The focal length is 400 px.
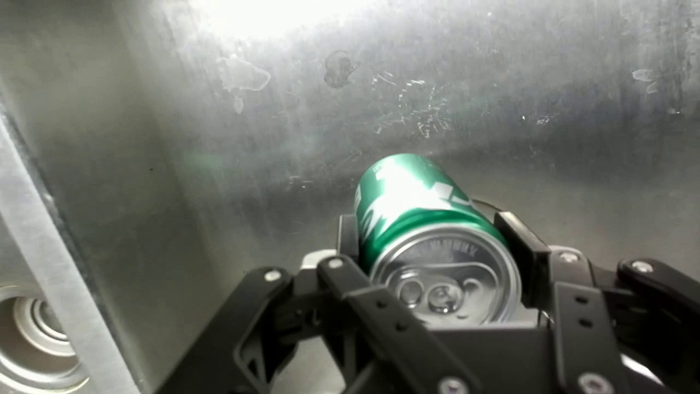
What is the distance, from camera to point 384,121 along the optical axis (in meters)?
0.277

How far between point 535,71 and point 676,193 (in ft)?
0.442

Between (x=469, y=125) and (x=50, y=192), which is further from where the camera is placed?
(x=469, y=125)

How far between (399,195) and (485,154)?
0.487ft

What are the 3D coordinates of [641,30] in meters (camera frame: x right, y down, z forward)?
(0.179, -0.100, 0.248)

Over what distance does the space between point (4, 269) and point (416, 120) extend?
358 millimetres

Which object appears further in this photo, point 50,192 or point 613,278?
point 50,192

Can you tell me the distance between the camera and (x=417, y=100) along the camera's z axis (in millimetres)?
271

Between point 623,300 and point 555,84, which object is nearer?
point 623,300

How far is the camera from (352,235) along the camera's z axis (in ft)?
0.495

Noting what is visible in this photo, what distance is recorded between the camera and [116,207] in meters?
0.207

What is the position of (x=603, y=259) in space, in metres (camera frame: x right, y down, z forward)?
(0.190, 0.051, 0.304)

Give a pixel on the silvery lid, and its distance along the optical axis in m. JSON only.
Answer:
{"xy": [448, 273], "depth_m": 0.139}

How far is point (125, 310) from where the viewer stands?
7.92 inches

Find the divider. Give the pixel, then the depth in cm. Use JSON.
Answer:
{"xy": [52, 263], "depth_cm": 18.0}

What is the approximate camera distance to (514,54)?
0.847ft

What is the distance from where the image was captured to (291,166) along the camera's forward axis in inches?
11.44

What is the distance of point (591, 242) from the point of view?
0.300 meters

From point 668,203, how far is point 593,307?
257 millimetres
